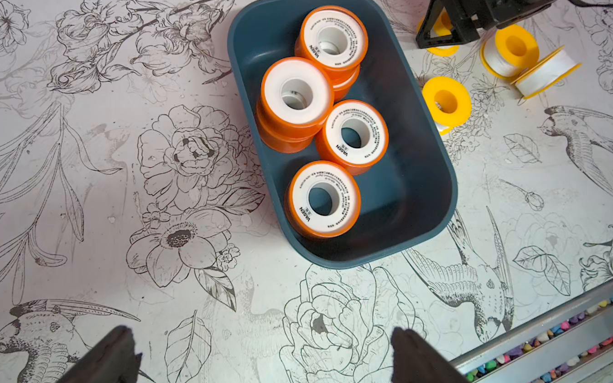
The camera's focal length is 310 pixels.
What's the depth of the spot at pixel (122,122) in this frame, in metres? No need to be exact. 0.29m
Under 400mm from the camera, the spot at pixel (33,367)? Yep
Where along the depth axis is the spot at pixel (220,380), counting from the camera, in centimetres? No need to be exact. 27cm
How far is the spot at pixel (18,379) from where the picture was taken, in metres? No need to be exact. 0.23m
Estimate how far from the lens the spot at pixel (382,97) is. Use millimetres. 341mm
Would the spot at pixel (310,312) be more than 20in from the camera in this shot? Nope
